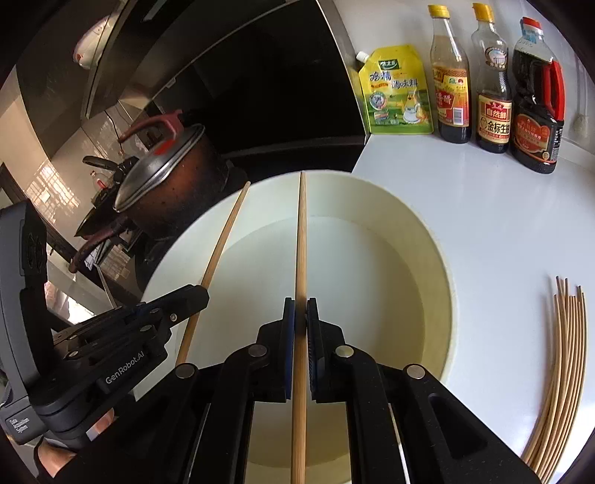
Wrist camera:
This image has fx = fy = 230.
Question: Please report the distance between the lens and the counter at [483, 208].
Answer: 0.211 meters.

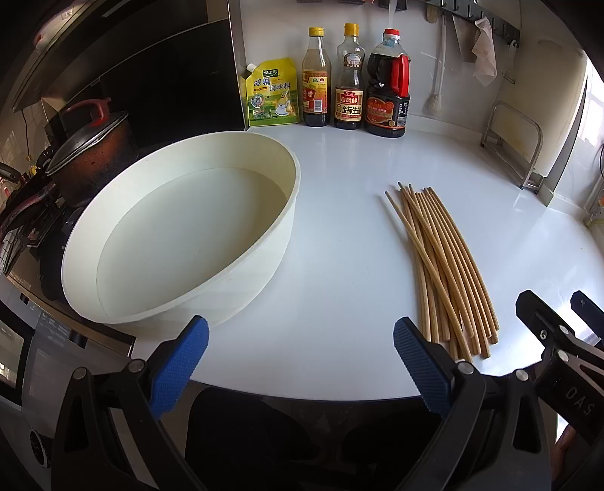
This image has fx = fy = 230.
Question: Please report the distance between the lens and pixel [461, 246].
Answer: 0.238 meters.

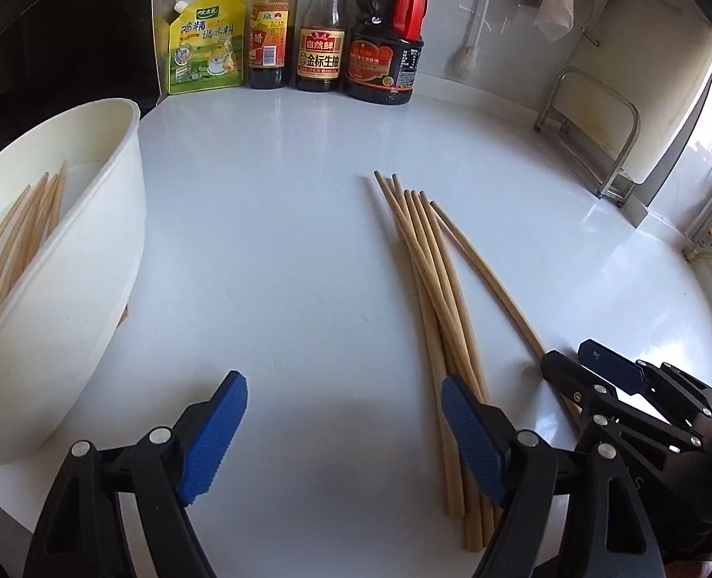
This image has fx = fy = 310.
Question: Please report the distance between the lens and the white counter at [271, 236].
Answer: 0.184 meters.

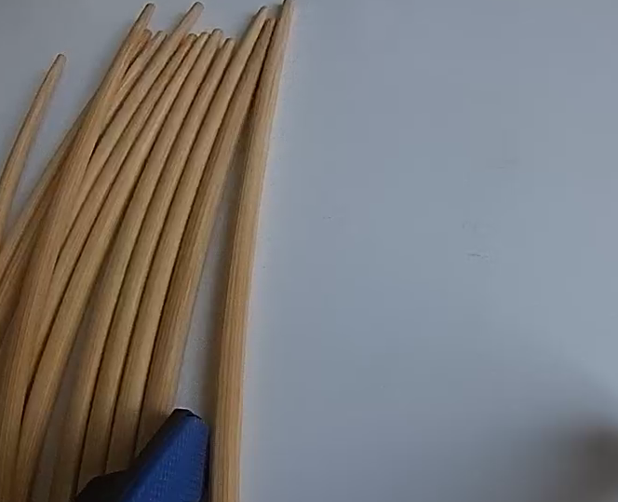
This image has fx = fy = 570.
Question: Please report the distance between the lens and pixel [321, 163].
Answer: 0.162 meters.

